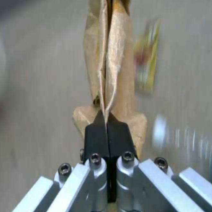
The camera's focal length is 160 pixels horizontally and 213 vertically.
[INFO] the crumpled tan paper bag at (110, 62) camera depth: 14 centimetres
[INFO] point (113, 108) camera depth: 14 centimetres
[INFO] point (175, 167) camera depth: 32 centimetres
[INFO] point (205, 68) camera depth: 46 centimetres
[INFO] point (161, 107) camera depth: 40 centimetres
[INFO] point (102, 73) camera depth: 14 centimetres
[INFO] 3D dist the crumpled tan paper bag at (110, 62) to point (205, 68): 43 centimetres
